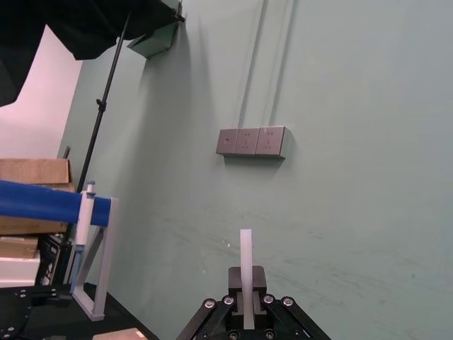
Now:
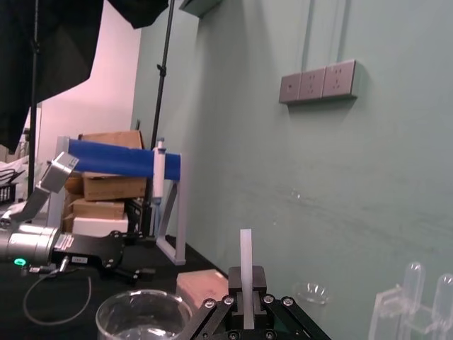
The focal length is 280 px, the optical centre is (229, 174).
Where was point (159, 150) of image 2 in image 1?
[88, 194]
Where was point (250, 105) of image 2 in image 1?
[189, 151]
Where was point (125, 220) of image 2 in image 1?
[36, 259]
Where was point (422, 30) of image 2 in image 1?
[336, 112]
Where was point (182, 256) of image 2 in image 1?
[101, 309]
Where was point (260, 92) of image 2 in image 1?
[199, 140]
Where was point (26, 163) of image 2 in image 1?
out of view
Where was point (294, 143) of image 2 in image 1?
[227, 193]
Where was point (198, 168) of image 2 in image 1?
[129, 207]
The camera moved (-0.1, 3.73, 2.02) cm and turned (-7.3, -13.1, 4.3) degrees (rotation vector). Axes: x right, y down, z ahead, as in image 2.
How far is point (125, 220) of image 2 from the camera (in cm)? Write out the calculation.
Match in image 1: (36, 259)
Lens distortion: small
Corrected for the turn = (36, 259) rotated by (7.3, 13.1, -4.3) degrees = (127, 224)
Disparity in y = 224 - 220 = 4 px, too small to triangulate
Depth by eye ≈ 171.8 cm
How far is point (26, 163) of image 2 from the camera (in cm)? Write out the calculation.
Match in image 1: out of view, so can't triangulate
Depth by eye ≈ 124.8 cm
